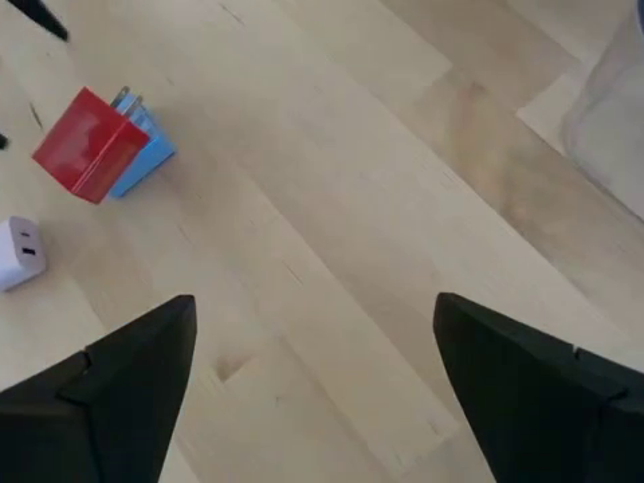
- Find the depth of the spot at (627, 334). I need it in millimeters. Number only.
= 230
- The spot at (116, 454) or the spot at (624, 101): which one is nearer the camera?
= spot at (116, 454)
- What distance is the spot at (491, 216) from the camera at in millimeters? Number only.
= 251
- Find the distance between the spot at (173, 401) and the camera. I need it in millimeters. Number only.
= 89
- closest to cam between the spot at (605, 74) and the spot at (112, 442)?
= spot at (112, 442)
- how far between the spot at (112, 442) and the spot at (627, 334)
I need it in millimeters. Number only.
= 248
